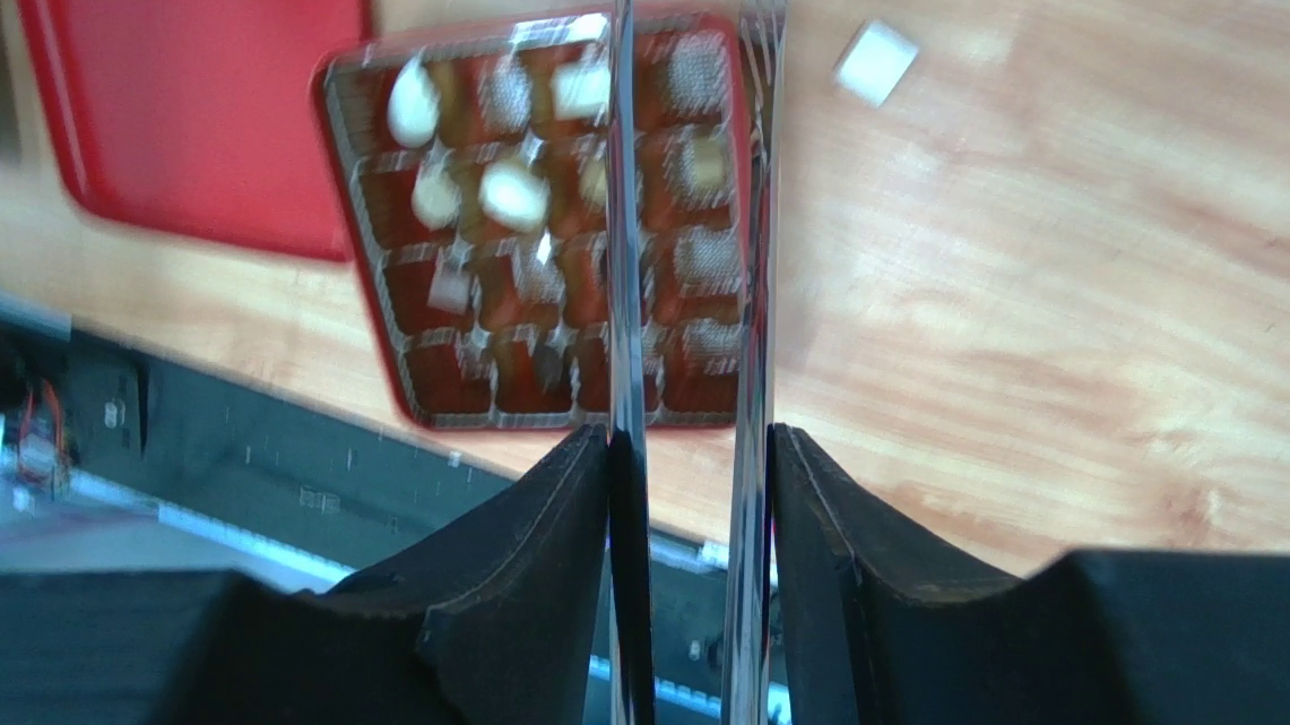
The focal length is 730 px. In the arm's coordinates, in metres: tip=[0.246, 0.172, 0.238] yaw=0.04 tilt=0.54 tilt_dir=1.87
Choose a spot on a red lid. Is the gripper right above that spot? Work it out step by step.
Red lid: at (181, 39)
Spot straight below the gripper: (758, 228)
Offset right in the image: about -0.294 m
Offset up in the image: about 0.092 m
Image right, in the arm's axes = (cos(yaw), sin(yaw)) = (cos(0.04), sin(0.04)) = (0.999, 0.040)
Image up, in the arm's axes = (-sin(yaw), cos(yaw)) = (-0.040, 0.999)
Move = offset right * image right + offset up * image up = -0.294 * (0.999, 0.040) + 0.092 * (-0.040, 0.999) = (-0.297, 0.080) m
Target = tip + move = (0.246, 0.172) + (-0.297, 0.080) = (-0.051, 0.252) m
Distance to move = sqrt((-0.297)^2 + 0.080^2) = 0.308 m
Lined up (within 0.02 m)? 0.308 >= 0.02, so no
